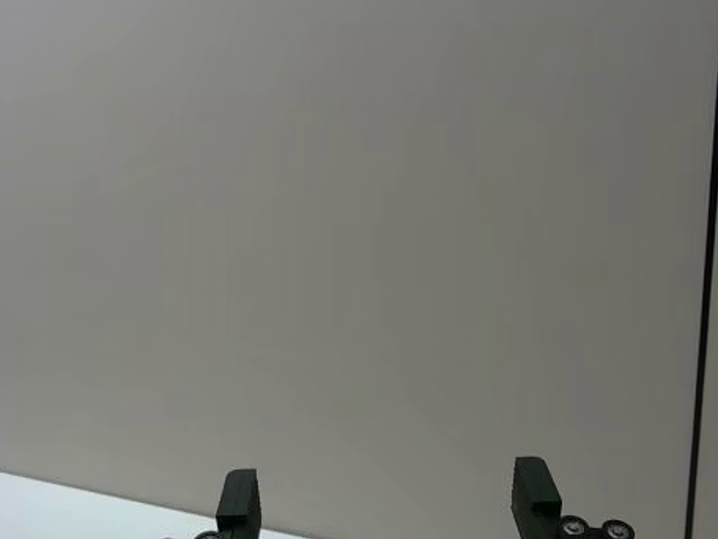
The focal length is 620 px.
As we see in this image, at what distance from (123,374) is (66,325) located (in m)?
0.069

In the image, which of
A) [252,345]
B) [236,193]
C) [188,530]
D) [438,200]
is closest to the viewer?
[438,200]

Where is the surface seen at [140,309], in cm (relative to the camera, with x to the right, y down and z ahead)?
(-17.8, 3.3, 51.0)

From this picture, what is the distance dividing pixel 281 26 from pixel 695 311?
29.8 cm

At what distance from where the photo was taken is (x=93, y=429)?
1.890 ft

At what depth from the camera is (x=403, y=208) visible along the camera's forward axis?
0.393 metres

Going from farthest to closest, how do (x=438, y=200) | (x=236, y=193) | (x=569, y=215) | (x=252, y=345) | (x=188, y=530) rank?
(x=188, y=530)
(x=252, y=345)
(x=236, y=193)
(x=438, y=200)
(x=569, y=215)

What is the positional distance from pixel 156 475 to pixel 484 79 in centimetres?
44.1

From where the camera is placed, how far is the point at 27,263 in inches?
21.47

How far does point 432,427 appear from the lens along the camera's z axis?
0.429 meters

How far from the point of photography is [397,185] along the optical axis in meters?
0.391

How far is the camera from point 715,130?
1.024ft

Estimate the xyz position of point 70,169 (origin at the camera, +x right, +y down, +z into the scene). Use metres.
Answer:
(-0.228, -0.079, 0.496)

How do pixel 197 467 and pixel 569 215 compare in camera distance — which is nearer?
pixel 569 215

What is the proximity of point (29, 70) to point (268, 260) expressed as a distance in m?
0.240

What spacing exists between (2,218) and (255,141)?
270 mm

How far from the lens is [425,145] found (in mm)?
376

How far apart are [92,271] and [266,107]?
0.729 ft

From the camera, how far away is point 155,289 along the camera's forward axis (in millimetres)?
498

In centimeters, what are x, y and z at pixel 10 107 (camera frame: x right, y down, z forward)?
(-27.7, -12.8, 50.1)

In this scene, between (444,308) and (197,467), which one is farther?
(197,467)

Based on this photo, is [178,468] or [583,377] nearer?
[583,377]

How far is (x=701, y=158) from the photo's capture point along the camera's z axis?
0.318 metres
